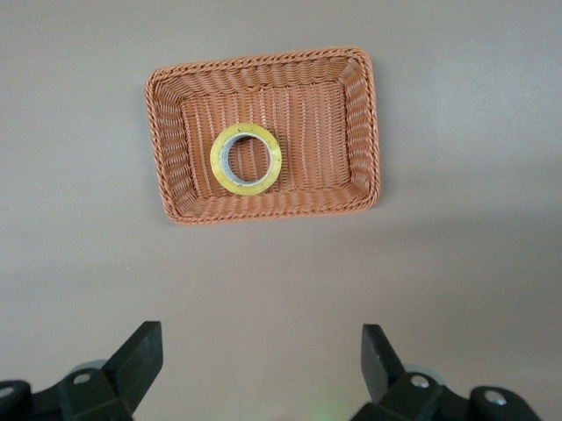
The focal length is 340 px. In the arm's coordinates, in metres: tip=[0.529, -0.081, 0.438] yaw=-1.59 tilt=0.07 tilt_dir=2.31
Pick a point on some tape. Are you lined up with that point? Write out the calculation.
Tape: at (241, 131)
Spot straight below the gripper: (291, 215)
Gap right in the picture ~ -0.073 m
Gap up in the picture ~ 0.142 m
Picture right, in the arm's axes = (cos(yaw), sin(yaw)) = (cos(-1.59), sin(-1.59)) = (-0.019, -1.000)
Picture up, in the arm's axes = (-sin(yaw), cos(yaw)) = (1.000, -0.019)
Move = gap right * picture right + gap up * picture up = -0.073 * (-0.019, -1.000) + 0.142 * (1.000, -0.019) = (0.143, 0.070) m
Goal = tip + move = (0.529, -0.081) + (0.143, 0.070) = (0.672, -0.011) m
Length of the move = sqrt(0.143**2 + 0.070**2) = 0.159 m
Lined up (within 0.02 m)? 0.159 >= 0.02, so no
